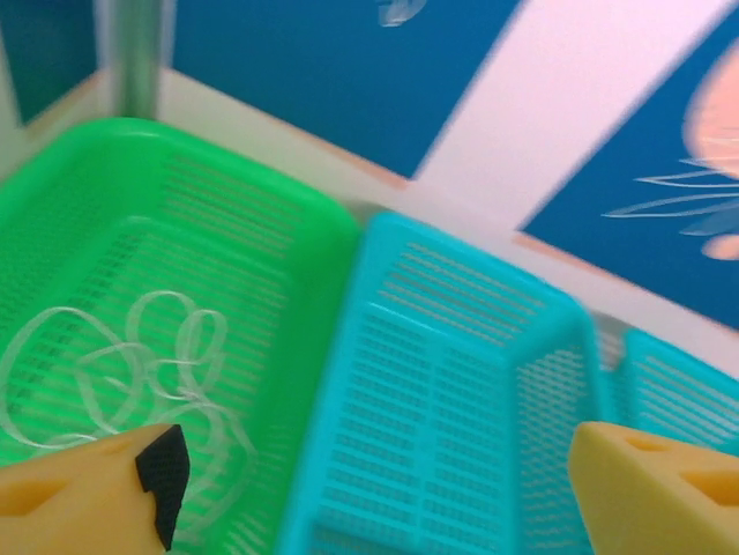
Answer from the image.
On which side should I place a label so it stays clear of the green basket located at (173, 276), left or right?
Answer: right
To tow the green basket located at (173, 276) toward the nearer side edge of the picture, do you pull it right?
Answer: no
